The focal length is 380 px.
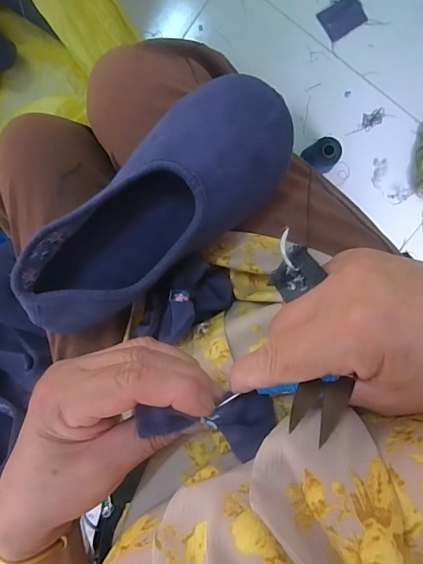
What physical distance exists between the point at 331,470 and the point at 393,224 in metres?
0.742

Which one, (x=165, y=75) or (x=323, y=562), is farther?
(x=165, y=75)

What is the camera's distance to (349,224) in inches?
12.78

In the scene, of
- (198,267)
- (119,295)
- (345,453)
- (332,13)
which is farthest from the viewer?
(332,13)

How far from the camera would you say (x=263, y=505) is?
0.151 metres

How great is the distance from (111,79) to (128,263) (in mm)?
164

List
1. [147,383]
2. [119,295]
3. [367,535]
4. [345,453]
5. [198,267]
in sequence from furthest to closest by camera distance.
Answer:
[198,267] > [119,295] > [147,383] > [345,453] > [367,535]

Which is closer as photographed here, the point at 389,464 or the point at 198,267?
the point at 389,464

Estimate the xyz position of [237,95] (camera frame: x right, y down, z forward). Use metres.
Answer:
(0.018, -0.129, 0.263)

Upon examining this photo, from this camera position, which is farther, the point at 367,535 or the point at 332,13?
the point at 332,13

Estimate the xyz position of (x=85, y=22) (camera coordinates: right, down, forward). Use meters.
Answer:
(-0.216, -0.446, 0.659)

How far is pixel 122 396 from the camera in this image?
18.2 cm

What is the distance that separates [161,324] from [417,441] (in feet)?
0.670

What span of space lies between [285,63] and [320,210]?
57.2cm

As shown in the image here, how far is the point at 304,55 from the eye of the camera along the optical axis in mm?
741

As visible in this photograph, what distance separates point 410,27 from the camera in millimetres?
727

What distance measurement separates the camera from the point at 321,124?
2.491 feet

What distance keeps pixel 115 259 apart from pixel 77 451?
162mm

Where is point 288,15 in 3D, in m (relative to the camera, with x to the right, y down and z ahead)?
(0.150, -0.519, 0.735)

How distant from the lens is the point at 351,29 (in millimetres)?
729

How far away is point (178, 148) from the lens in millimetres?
273

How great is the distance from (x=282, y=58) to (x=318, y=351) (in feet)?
2.486

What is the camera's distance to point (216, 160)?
0.265 metres
